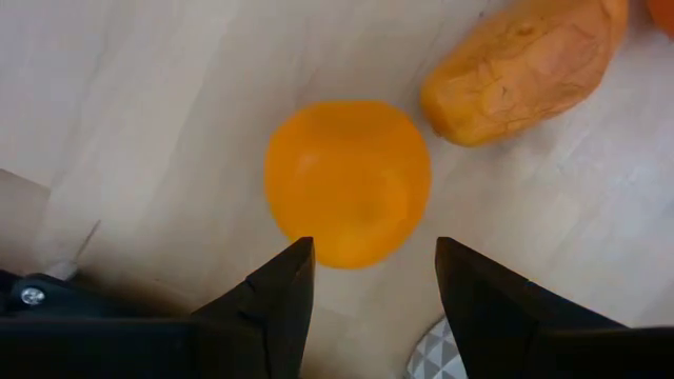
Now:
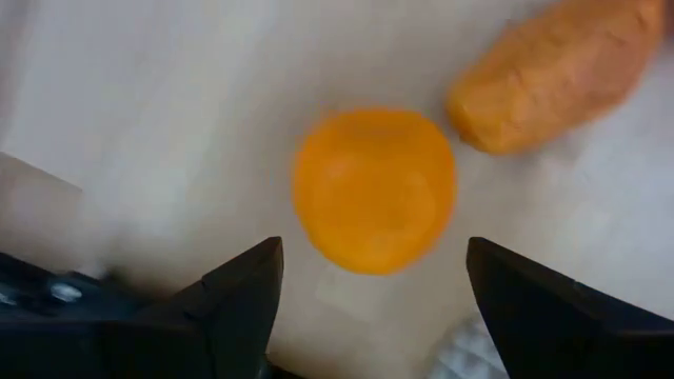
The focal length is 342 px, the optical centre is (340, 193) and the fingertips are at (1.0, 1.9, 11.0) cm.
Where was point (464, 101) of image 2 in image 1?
[438, 93]
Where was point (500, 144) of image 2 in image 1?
[473, 136]
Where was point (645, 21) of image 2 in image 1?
[609, 13]
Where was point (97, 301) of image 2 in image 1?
[67, 304]
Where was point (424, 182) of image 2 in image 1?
[397, 174]
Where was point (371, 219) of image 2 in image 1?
[343, 213]
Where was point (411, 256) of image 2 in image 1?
[383, 250]
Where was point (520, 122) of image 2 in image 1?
[492, 114]
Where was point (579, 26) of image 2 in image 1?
[546, 18]
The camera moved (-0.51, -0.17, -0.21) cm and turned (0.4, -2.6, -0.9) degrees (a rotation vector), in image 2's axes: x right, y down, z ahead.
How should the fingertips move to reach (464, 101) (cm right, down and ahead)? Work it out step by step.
Same point in image 1: (438, 93)
Lens distortion: small
Corrected for the turn = (438, 93) rotated by (-0.4, 2.6, 0.9) degrees = (456, 96)
Shift in x = 456 - 464 = -8 px, too small to triangulate
Depth ≈ 16.4 cm
Right of the camera = (x - centre x) * depth / focal length = (464 - 340) * 16.4 / 342 = 5.9 cm
Down from the camera = (y - centre y) * depth / focal length = (101 - 193) * 16.4 / 342 = -4.4 cm
Offset = (right, down, depth) - fingertips = (5.9, -4.4, 16.4) - (1.0, 1.9, 11.0) = (4.9, -6.3, 5.4) cm
If I closed now, would that point be between the fingertips? no
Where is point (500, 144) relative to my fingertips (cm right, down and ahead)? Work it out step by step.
Same point in image 1: (473, 136)
Lens distortion: small
Corrected for the turn = (473, 136) rotated by (-0.4, 2.6, 0.9) degrees = (492, 140)
Shift in x = 492 - 500 = -8 px, too small to triangulate
Depth ≈ 16.4 cm
Right of the camera = (x - centre x) * depth / focal length = (500 - 340) * 16.4 / 342 = 7.7 cm
Down from the camera = (y - centre y) * depth / focal length = (144 - 193) * 16.4 / 342 = -2.3 cm
Offset = (right, down, depth) - fingertips = (7.7, -2.3, 16.4) - (1.0, 1.9, 11.0) = (6.7, -4.2, 5.4) cm
If I closed now, would that point be between the fingertips? no
